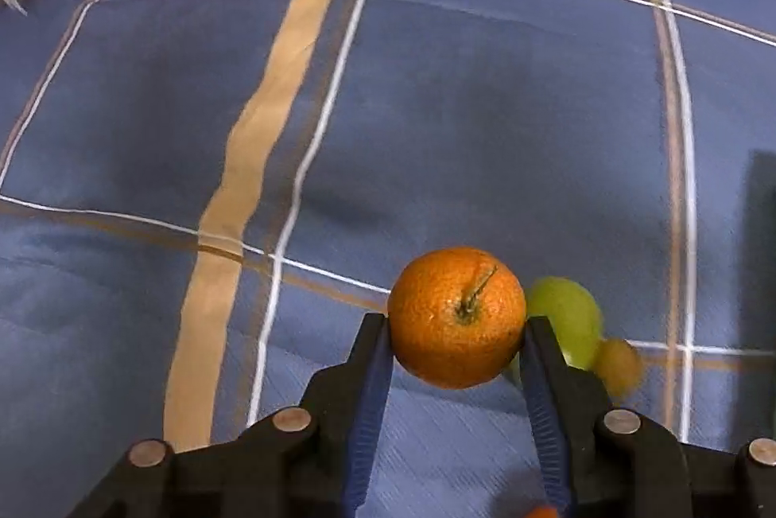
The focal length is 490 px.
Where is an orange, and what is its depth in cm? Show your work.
Position in the image: (457, 308)
Edge pixels: (456, 247), (456, 387)
Apparent span = 387 - 247 = 140 px
Physical span ≈ 3.3 cm
Distance = focal length × physical span / apparent span = 490 × 3.3 / 140 = 11.6 cm
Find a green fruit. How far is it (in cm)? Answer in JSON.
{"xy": [563, 301], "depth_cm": 18.4}
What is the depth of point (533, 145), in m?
0.244
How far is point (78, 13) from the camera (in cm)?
28.4
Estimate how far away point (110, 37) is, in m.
0.271
